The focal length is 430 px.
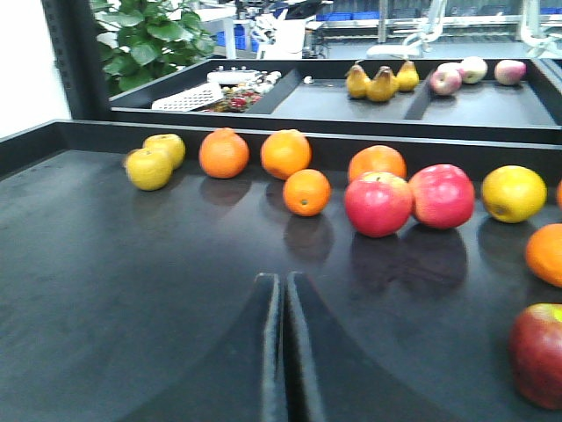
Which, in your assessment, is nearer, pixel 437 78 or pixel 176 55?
pixel 437 78

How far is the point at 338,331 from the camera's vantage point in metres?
0.089

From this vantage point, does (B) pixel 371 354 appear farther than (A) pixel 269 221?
No

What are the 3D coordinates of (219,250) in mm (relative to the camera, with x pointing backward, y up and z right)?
(-634, -77, -84)

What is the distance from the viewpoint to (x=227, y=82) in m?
1.537

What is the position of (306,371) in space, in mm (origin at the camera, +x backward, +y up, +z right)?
(-73, -29, 5)

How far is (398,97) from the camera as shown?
135.9 centimetres

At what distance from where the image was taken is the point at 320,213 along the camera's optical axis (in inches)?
28.42

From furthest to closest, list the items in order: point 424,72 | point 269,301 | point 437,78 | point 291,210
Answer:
point 424,72
point 437,78
point 291,210
point 269,301

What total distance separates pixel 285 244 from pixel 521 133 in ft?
1.744

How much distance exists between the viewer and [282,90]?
142.3 centimetres

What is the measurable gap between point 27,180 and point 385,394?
0.994 m

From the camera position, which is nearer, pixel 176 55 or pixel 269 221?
pixel 269 221

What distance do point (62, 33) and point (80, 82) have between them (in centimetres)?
11.0

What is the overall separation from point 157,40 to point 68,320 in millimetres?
2238

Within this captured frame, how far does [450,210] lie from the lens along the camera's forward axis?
0.601m

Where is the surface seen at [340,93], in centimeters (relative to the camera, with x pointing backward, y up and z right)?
(-144.4, 34.4, 20.7)

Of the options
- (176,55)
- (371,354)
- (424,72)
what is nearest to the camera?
(371,354)

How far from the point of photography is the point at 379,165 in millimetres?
704

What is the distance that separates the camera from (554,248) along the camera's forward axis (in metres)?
0.495

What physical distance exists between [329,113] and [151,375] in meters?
0.939

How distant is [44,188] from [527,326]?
84.0 cm

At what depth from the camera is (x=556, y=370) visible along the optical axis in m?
0.343
